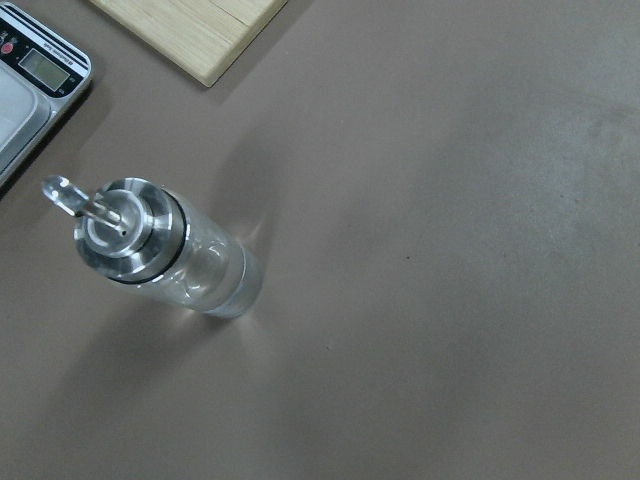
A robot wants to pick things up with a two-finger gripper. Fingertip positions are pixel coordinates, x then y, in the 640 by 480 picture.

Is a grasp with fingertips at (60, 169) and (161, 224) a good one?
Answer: Yes

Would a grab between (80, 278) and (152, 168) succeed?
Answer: Yes

